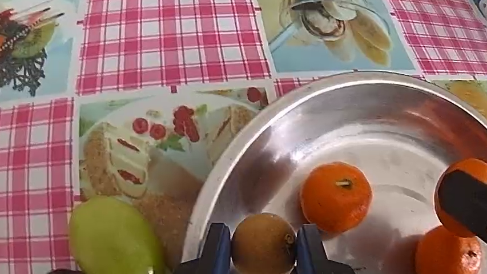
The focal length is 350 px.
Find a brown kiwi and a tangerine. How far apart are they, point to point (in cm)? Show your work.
Brown kiwi: pixel (264, 237), depth ≈ 12.2 cm
Tangerine: pixel (337, 193), depth ≈ 16.5 cm
Offset across the image ≈ 3.7 cm
Depth offset = 16.5 - 12.2 = 4.3 cm
Distance = sqrt(offset across the image^2 + depth offset^2) = sqrt(3.7^2 + 4.3^2) = 5.7 cm
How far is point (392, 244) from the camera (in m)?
0.189
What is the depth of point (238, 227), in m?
0.127
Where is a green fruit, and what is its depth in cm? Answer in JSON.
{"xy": [115, 245], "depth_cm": 13.3}
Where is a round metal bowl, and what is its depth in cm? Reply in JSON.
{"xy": [403, 129], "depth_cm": 21.2}
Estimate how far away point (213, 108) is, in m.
0.202
